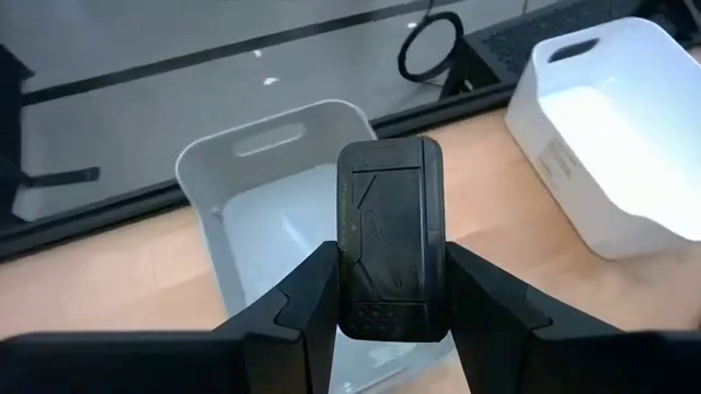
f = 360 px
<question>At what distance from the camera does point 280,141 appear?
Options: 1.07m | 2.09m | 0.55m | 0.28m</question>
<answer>0.28m</answer>
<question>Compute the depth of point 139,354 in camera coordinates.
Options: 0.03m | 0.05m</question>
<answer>0.03m</answer>
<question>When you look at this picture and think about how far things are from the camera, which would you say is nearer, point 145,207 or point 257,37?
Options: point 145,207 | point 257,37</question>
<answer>point 145,207</answer>
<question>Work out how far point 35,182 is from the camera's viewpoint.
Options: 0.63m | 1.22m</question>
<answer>1.22m</answer>
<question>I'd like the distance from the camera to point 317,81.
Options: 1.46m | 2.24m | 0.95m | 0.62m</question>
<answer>1.46m</answer>
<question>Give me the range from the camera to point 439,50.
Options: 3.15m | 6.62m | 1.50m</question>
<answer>1.50m</answer>
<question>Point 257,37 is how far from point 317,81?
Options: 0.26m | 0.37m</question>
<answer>0.37m</answer>
